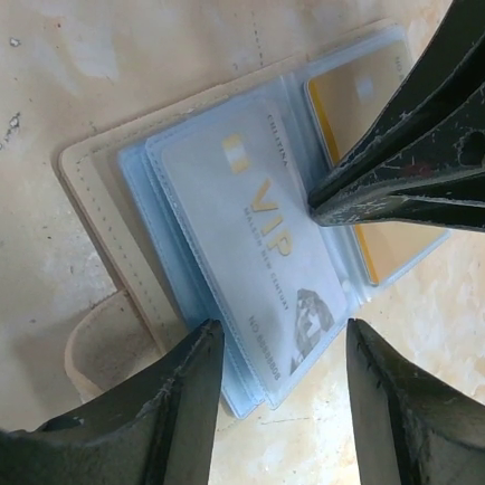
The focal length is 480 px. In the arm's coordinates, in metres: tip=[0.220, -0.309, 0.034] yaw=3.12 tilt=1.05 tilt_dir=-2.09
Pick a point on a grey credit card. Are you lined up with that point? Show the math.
Grey credit card: pixel (259, 240)
Where the gripper would land if lowered straight down: (258, 327)
Error right in the picture ~ 0.000 m
Error up in the picture ~ 0.028 m
Picture right, in the arm's axes = (cos(yaw), sin(yaw)) = (cos(3.12), sin(3.12)) = (-1.000, 0.022)
Picture up, in the arm's axes = (-sin(yaw), cos(yaw)) = (-0.022, -1.000)
Move = error right * picture right + error up * picture up = 0.000 * (-1.000, 0.022) + 0.028 * (-0.022, -1.000) = (-0.001, -0.028) m
Goal = tip + move = (0.220, -0.309) + (-0.001, -0.028) = (0.219, -0.337) m
Length of the move = sqrt((-0.001)**2 + (-0.028)**2) = 0.028 m
Lined up (within 0.02 m)? 0.028 >= 0.02, so no
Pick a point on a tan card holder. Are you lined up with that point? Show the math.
Tan card holder: pixel (94, 190)
Where the gripper would land if lowered straight down: (258, 327)
Error right in the picture ~ -0.051 m
Error up in the picture ~ 0.041 m
Picture right, in the arm's axes = (cos(yaw), sin(yaw)) = (cos(3.12), sin(3.12)) = (-1.000, 0.022)
Picture up, in the arm's axes = (-sin(yaw), cos(yaw)) = (-0.022, -1.000)
Move = error right * picture right + error up * picture up = -0.051 * (-1.000, 0.022) + 0.041 * (-0.022, -1.000) = (0.050, -0.042) m
Goal = tip + move = (0.220, -0.309) + (0.050, -0.042) = (0.270, -0.351) m
Length of the move = sqrt(0.050**2 + (-0.042)**2) = 0.065 m
Lined up (within 0.02 m)? 0.065 >= 0.02, so no
